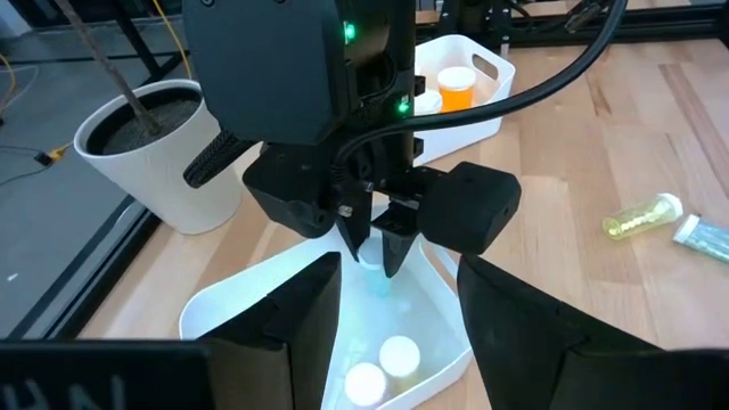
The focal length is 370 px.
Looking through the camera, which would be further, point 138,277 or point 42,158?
point 42,158

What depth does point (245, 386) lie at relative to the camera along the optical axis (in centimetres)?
4.4

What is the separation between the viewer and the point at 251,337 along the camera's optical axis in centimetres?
6.0

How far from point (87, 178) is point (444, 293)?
2.42 meters

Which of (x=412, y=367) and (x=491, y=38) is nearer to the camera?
(x=412, y=367)

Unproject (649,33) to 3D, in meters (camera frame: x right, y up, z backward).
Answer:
(0.435, 0.271, -0.563)

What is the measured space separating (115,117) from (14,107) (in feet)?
11.45

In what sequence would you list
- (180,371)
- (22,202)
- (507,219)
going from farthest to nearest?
(22,202), (507,219), (180,371)

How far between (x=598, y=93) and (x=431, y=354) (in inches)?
16.93

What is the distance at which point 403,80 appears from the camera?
195mm

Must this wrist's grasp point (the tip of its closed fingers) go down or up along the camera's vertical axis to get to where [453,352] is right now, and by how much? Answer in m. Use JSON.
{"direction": "down", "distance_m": 0.099}

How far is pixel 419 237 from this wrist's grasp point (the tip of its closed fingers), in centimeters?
20.8

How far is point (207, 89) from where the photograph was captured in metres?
0.14

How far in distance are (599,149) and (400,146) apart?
1.097 ft

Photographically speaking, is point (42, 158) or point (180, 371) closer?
point (180, 371)

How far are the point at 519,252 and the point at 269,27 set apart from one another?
1.034 ft

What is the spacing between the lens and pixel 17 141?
8.035 ft

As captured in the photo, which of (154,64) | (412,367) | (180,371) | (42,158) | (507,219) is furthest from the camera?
(154,64)

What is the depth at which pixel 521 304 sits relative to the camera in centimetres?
7.3

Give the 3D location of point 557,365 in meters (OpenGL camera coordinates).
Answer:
(0.031, -0.026, -0.061)

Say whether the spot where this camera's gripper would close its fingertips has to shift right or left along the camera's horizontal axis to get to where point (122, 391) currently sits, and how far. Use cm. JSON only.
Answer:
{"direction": "left", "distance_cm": 3.4}

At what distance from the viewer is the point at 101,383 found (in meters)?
0.04

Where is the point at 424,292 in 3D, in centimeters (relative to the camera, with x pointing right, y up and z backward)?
(5.1, -7.6, -33.7)

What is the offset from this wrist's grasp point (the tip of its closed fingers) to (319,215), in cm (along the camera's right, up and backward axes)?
(-3.3, 1.6, -6.8)

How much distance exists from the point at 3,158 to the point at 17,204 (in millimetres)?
604

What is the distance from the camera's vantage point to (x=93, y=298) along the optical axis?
0.39 metres

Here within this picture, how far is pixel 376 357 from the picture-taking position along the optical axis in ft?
1.02
